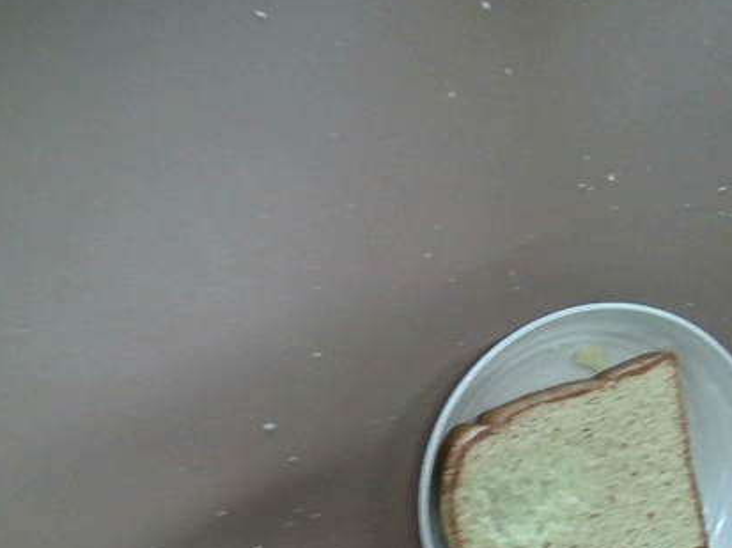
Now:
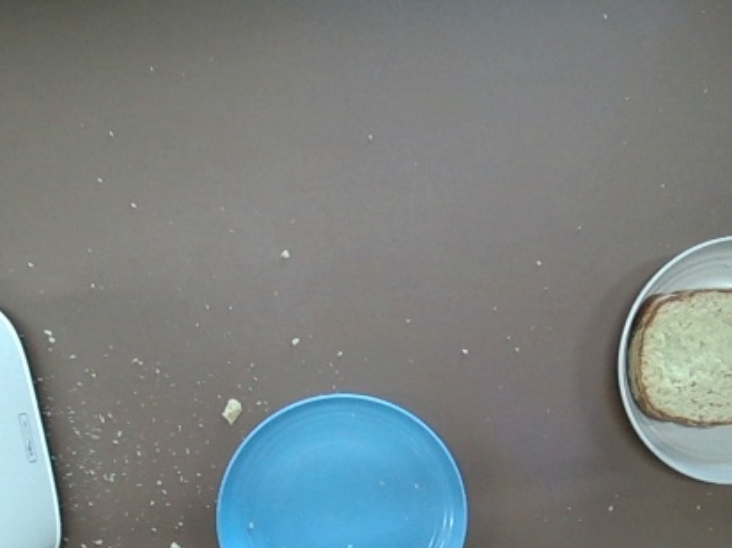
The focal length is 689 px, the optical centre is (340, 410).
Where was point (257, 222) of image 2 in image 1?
out of view
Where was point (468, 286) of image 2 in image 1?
[171, 492]
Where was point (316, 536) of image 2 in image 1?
out of view
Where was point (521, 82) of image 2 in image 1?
[157, 153]
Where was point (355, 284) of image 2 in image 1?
out of view
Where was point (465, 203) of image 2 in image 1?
[124, 368]
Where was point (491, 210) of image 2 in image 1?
[170, 367]
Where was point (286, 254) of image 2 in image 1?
out of view
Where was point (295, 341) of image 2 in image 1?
out of view
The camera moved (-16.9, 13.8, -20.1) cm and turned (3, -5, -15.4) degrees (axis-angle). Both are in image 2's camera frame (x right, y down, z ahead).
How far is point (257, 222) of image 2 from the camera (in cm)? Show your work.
In image 1: out of view, so can't triangulate
Depth ≈ 54.1 cm
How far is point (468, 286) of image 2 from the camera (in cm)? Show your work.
In image 1: (171, 492)
Lens distortion: small
Corrected for the turn = (171, 492) rotated by (-3, 5, 15.4) degrees = (212, 487)
Parallax in x = 212 - 468 = -256 px
Pixels from centre = 212 - 340 = -128 px
Depth = (focal length · move right - pixels from centre · move ahead) / parallax = (689 · (-16.9) - (-128) · (-20.1)) / (-256) = (-11644.1 - 2572.8) / (-256) = -14216.9 / (-256) = 55.5 cm
